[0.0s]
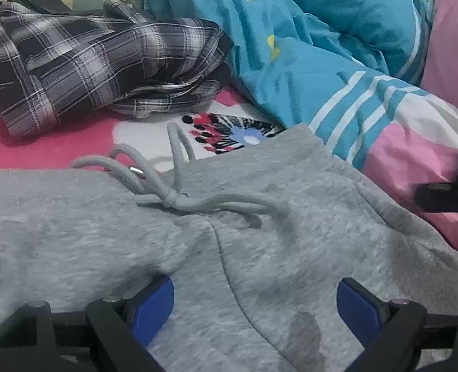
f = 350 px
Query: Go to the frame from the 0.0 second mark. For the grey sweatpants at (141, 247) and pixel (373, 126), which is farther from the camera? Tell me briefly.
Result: pixel (373, 126)
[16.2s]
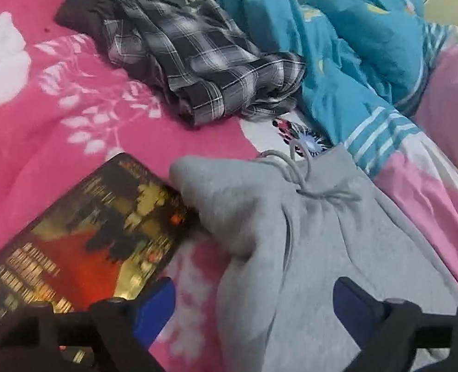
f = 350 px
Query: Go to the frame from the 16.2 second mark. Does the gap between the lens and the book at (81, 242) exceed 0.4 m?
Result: No.
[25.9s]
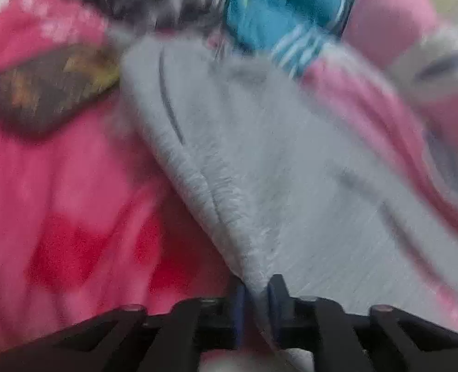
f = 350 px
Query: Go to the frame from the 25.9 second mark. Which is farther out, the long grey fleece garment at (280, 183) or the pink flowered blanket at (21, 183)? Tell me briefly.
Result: I think the long grey fleece garment.
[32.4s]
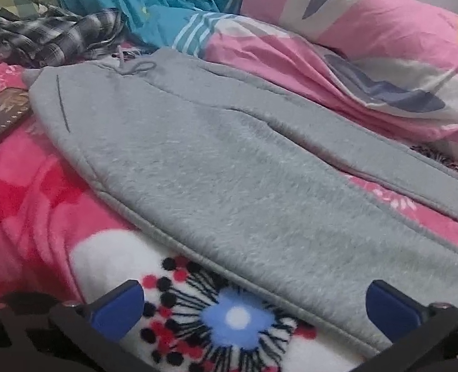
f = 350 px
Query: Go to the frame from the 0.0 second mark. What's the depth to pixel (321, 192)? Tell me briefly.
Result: 0.240 m, roughly.
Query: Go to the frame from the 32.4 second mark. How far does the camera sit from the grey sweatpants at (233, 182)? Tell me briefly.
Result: I'd say 0.319 m.
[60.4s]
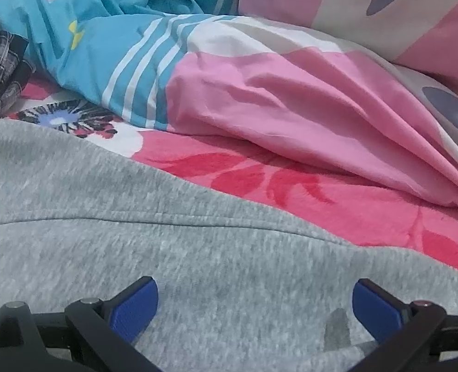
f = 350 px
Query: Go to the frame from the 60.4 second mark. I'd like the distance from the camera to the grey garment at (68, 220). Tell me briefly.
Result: It's about 0.167 m away.
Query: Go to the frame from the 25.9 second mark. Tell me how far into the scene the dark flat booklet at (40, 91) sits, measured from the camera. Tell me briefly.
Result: That's 0.210 m.
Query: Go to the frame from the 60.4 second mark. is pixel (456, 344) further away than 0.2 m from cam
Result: No.
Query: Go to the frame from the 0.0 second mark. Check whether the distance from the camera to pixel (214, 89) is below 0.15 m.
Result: No.
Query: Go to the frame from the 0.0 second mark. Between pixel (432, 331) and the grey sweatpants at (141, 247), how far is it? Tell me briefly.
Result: approx 0.119 m
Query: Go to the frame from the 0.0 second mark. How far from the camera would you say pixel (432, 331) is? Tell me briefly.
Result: Estimated at 0.078 m.
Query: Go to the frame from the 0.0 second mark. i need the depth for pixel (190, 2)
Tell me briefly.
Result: Close to 0.446 m.
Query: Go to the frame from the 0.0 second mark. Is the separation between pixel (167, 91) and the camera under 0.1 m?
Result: No.
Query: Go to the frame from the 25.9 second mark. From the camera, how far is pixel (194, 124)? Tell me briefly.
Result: It's roughly 0.231 m from the lens.
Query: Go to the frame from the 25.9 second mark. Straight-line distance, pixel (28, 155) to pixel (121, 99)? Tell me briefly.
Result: roughly 0.108 m
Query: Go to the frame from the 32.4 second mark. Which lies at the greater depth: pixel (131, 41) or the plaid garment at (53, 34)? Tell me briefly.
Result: Farther: pixel (131, 41)
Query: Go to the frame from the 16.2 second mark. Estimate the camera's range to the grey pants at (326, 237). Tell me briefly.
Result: 0.300 m from the camera.
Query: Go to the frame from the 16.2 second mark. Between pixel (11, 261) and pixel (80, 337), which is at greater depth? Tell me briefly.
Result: Probably pixel (11, 261).
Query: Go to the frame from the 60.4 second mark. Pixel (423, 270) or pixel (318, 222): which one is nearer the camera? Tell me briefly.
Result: Pixel (423, 270), by the look of it.
